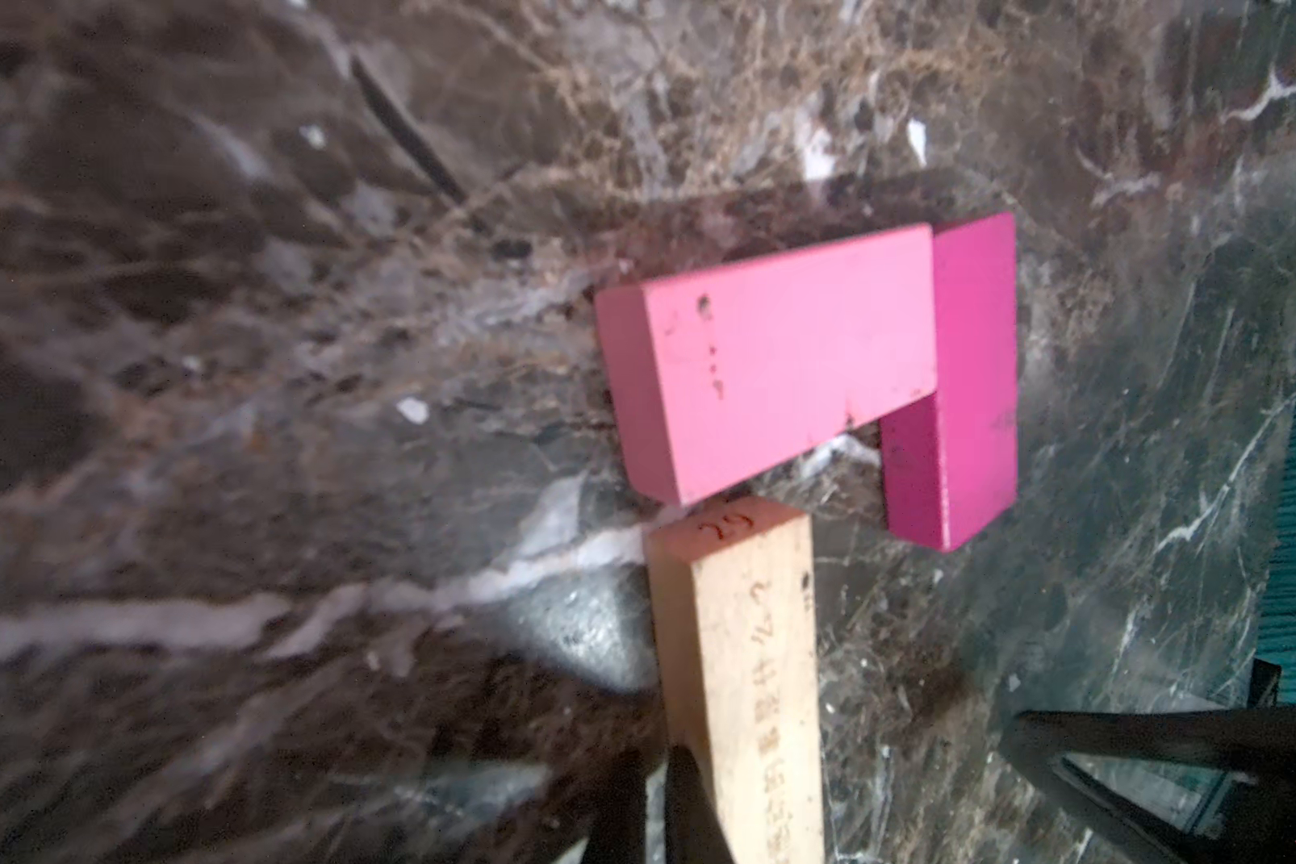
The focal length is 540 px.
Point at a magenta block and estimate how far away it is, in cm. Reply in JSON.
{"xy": [971, 375], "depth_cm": 10.9}
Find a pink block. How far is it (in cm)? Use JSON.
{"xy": [786, 360], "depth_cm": 8.1}
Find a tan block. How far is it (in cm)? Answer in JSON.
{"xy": [754, 686], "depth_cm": 9.0}
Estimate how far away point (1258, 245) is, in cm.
23.9
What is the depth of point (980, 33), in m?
0.117
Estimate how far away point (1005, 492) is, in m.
0.124
